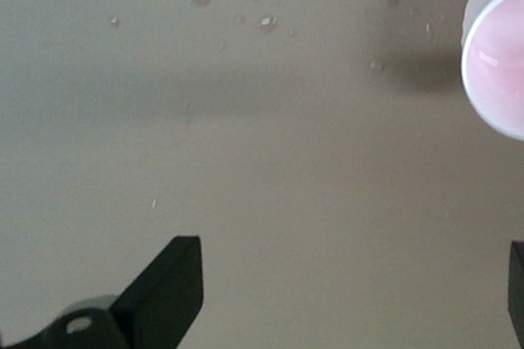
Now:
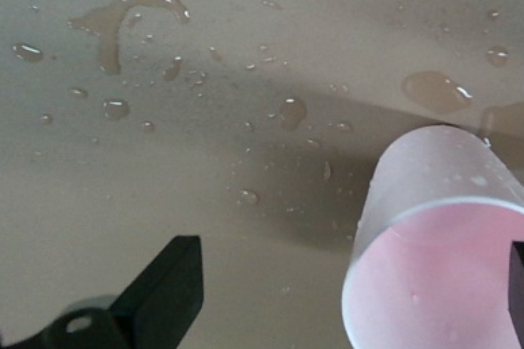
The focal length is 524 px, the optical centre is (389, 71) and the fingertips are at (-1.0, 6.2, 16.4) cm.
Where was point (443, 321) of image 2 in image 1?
out of view
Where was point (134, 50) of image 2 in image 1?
out of view
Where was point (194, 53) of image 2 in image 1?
out of view
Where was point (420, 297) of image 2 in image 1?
[520, 94]
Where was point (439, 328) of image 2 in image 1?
out of view
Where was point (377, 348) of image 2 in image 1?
[498, 117]
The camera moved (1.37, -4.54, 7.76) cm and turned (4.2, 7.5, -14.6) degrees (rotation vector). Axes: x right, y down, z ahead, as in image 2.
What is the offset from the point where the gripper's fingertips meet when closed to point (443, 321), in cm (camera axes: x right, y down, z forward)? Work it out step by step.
In image 1: out of view, so can't triangulate
Estimated depth ≈ 20.4 cm
Right of the camera = (x - centre x) · depth / focal length = (443 - 389) · 20.4 / 524 = 2.1 cm
Down from the camera = (y - centre y) · depth / focal length = (321 - 71) · 20.4 / 524 = 9.7 cm
Offset = (right, down, depth) - fingertips = (2.1, 9.7, 20.4) - (-1.0, 6.2, 16.4) = (3.1, 3.5, 4.0) cm
Is that point where the fingertips would close? no
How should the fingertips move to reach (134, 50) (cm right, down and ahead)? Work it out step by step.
In image 1: out of view, so can't triangulate
Estimated depth ≈ 22.5 cm
Right of the camera ≈ -11.1 cm
Down from the camera ≈ -0.9 cm
Offset = (right, down, depth) - fingertips = (-11.1, -0.9, 22.5) - (-1.0, 6.2, 16.4) = (-10.1, -7.1, 6.1) cm
Is that point where the fingertips would close? no
